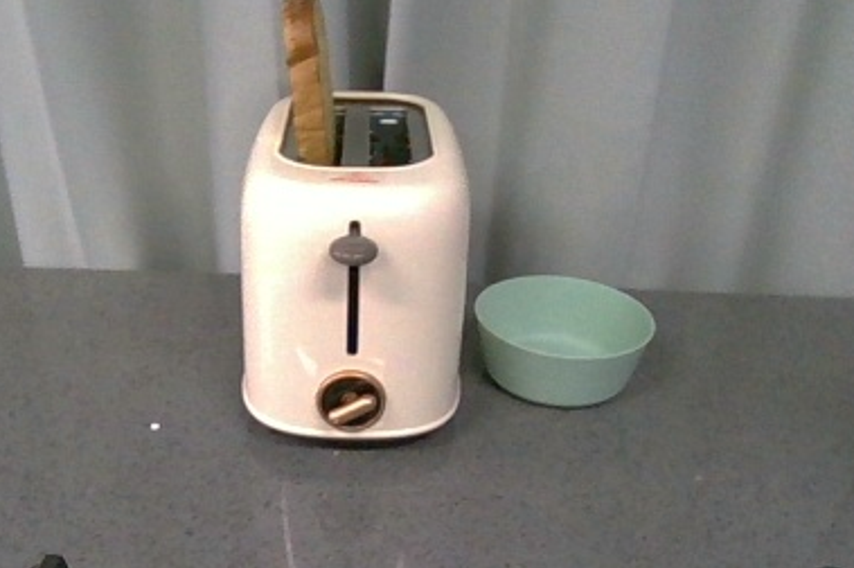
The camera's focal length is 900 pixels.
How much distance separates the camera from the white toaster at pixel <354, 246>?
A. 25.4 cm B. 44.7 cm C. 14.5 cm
B
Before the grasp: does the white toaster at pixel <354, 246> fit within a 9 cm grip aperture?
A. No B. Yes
A
